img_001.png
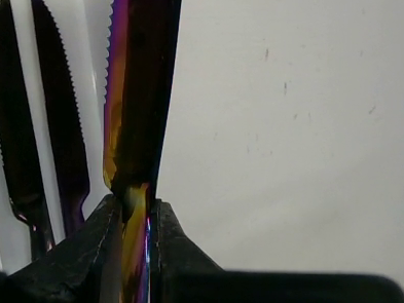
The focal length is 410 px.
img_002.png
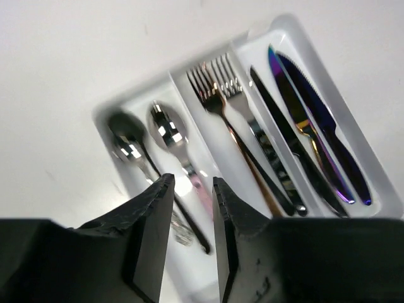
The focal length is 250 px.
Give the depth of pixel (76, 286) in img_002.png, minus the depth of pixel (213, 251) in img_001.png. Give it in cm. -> -27.6 centimeters
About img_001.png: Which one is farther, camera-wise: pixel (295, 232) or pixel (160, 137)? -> pixel (295, 232)
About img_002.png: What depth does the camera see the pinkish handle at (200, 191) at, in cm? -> approximately 29.6 centimeters
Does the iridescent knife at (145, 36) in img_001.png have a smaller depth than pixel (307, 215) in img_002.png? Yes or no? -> yes
